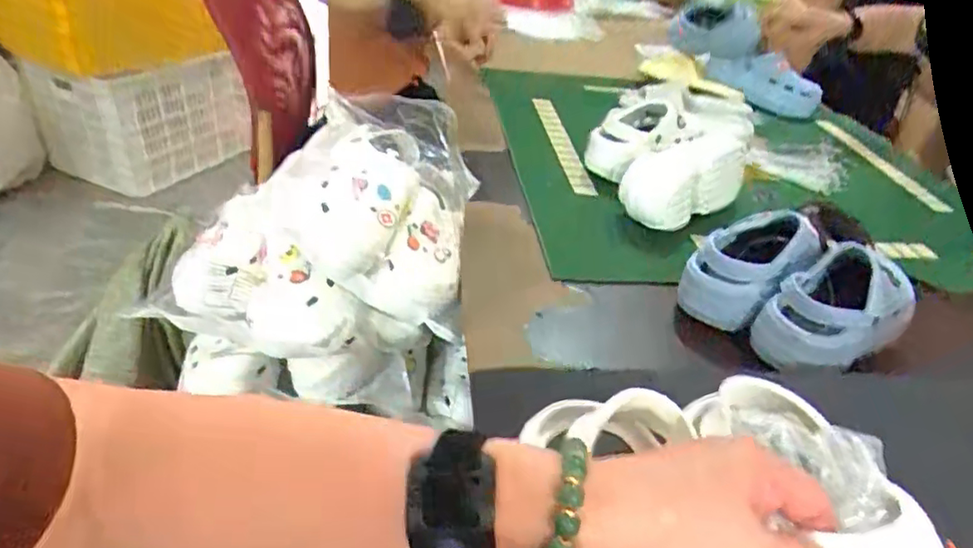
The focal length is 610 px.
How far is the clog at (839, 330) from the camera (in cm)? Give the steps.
Opposite edges: (757, 314), (914, 313)
Physical size ≈ 18.6 cm
Size in the image = sqrt((914 - 757)^2 + (314 - 313)^2) = 157 px
Depth = focal length * physical size / size in the image = 610 * 18.6 / 157 = 72.3 cm
